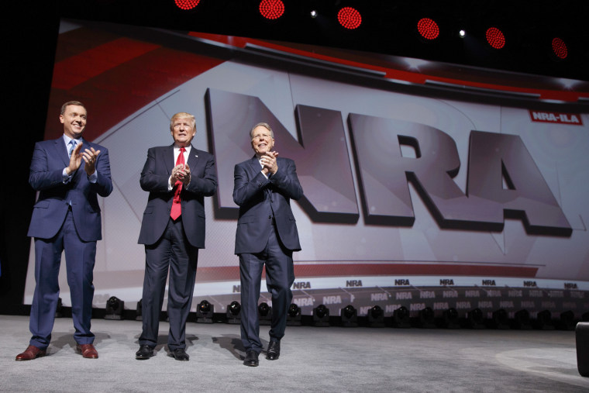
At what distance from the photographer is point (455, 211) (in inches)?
231

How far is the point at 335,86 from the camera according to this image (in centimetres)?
573

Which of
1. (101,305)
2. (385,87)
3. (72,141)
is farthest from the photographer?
(385,87)

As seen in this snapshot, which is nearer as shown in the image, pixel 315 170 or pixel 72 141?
pixel 72 141

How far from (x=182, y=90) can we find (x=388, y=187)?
8.92 feet

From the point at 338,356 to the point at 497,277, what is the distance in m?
3.40

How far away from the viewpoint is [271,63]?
5.54 m

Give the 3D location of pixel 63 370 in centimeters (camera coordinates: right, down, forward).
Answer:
(-118, 89, 238)

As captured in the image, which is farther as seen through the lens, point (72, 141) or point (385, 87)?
point (385, 87)

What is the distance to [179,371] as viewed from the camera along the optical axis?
2471 mm

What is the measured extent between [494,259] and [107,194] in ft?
15.6

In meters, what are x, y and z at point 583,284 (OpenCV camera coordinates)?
(3.76, 1.15, 6.04)

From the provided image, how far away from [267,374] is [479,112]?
16.2 ft

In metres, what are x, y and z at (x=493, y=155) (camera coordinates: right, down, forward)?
(2.63, -0.54, 6.14)

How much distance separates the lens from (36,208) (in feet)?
9.34

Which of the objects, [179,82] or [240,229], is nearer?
[240,229]

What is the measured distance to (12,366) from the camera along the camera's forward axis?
2436 mm

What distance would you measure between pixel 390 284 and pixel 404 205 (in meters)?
0.99

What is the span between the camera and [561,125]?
6.34 meters

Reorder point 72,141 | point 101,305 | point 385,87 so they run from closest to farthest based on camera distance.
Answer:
point 72,141 < point 101,305 < point 385,87

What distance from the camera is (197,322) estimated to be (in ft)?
16.6

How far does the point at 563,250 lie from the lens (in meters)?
6.09

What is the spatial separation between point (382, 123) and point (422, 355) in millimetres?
3239
